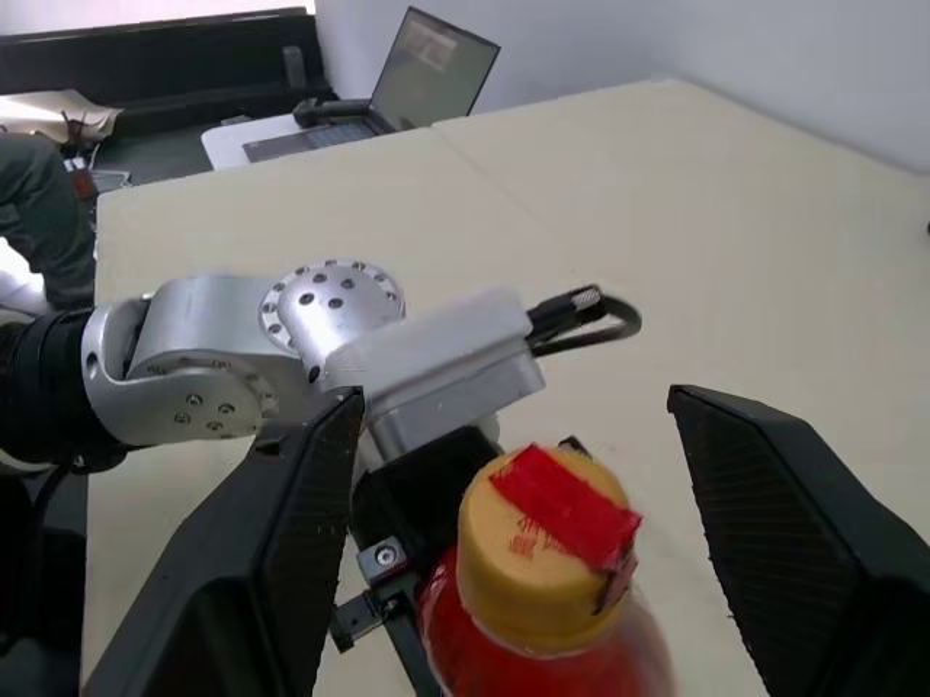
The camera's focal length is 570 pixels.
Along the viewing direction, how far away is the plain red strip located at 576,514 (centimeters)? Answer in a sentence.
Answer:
Relative to the camera, the plain red strip located at 576,514 sits at a depth of 9 cm.
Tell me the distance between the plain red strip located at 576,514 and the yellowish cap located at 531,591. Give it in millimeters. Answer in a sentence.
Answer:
The real-world distance between the plain red strip located at 576,514 and the yellowish cap located at 531,591 is approximately 14 mm.
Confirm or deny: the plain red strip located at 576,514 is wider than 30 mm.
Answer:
No
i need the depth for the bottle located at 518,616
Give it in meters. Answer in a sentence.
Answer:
Measured from the camera, the bottle located at 518,616 is 0.09 m away.
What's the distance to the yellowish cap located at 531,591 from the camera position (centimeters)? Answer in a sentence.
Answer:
The range from the camera to the yellowish cap located at 531,591 is 9 cm.
